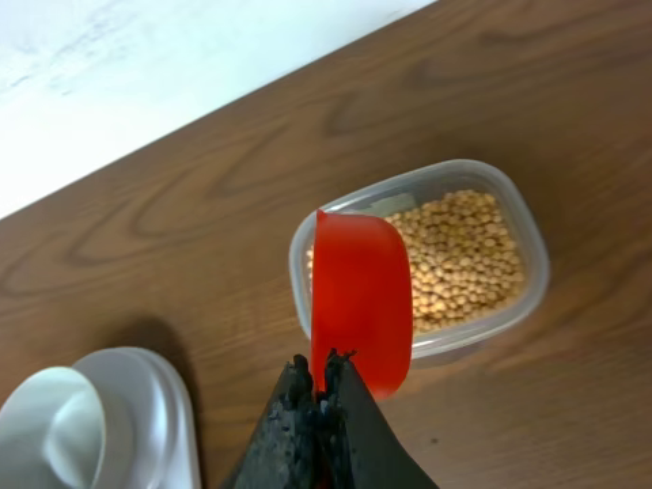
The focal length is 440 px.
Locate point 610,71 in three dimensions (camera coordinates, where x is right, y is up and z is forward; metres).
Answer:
(0.235, 0.143, 0.371)

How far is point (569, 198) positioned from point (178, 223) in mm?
363

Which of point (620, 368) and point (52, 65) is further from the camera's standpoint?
point (52, 65)

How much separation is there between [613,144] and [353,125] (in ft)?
0.712

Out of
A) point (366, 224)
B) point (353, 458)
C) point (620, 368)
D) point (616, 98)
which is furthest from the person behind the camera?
point (616, 98)

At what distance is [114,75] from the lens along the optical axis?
16.83 inches

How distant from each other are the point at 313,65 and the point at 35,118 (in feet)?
0.975

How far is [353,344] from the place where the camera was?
0.105 m

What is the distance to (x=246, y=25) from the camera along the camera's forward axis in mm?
421

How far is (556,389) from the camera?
0.303 metres

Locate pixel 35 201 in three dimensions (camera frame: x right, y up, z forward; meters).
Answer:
(-0.374, 0.055, 0.548)

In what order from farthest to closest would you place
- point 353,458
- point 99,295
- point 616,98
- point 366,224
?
point 99,295 > point 616,98 > point 366,224 > point 353,458

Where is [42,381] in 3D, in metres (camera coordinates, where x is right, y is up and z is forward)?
(-0.229, -0.110, 0.343)

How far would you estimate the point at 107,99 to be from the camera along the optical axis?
0.450m

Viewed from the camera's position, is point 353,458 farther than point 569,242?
No

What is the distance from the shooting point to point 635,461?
27.7 cm

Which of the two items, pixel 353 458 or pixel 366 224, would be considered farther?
pixel 366 224

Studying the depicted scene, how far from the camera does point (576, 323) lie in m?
0.313

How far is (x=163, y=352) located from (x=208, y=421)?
0.083m

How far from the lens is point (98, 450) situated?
355 mm

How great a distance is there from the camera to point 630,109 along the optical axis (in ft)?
1.163

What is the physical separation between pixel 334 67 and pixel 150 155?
237mm

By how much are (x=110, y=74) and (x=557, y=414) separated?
480mm
